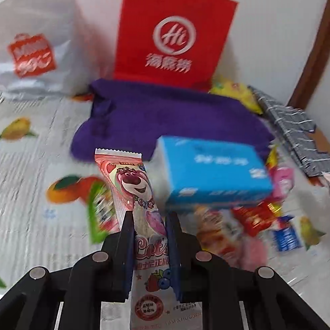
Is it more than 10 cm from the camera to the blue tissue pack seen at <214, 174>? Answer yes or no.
Yes.

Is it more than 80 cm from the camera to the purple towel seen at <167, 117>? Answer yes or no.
No.

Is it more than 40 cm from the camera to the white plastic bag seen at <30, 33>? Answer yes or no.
No.

